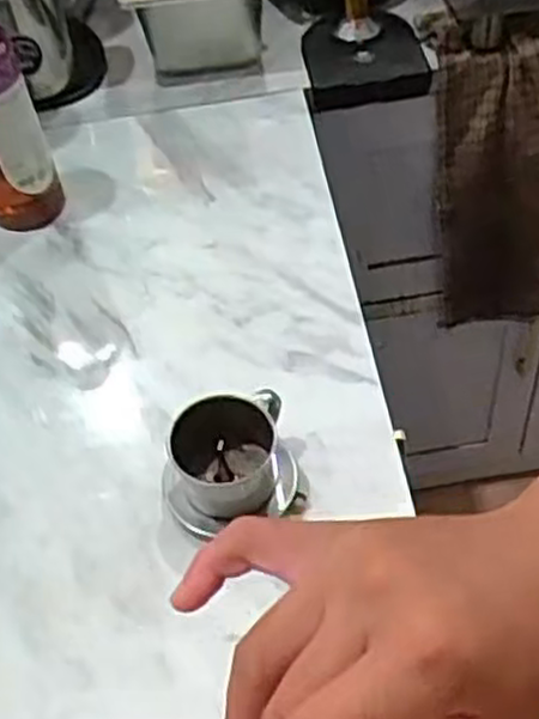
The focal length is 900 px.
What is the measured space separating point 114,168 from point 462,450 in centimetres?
80.4

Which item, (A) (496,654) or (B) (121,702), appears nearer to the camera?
(A) (496,654)

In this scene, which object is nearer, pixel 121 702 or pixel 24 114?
pixel 121 702

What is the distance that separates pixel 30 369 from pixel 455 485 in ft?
3.22

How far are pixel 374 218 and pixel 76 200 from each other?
37.6 centimetres

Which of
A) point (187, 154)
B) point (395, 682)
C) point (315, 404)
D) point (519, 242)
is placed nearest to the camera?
point (395, 682)

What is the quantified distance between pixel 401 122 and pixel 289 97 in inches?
5.16

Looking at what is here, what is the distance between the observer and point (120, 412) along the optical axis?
2.307ft

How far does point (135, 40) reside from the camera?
1.05 metres

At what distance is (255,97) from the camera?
0.95 m

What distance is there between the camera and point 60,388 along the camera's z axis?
0.72 meters

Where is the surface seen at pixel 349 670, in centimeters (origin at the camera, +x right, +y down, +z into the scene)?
(2.2, 8.6, 24.0)

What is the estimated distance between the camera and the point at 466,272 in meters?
1.17

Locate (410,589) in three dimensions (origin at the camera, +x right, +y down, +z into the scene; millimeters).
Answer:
(40, 65, 248)

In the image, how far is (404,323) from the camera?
3.986ft

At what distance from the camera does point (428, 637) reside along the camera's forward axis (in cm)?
23.5

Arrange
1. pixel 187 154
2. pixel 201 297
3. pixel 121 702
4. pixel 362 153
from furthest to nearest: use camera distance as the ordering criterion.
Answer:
1. pixel 362 153
2. pixel 187 154
3. pixel 201 297
4. pixel 121 702

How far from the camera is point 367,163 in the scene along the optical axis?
1.02m

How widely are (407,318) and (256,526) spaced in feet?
3.08

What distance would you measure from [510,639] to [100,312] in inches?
23.16

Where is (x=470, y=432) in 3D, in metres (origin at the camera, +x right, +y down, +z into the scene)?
(0.321, 0.117, 1.423)

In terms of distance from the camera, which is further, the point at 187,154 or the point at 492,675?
the point at 187,154

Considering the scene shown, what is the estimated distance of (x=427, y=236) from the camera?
1.13m
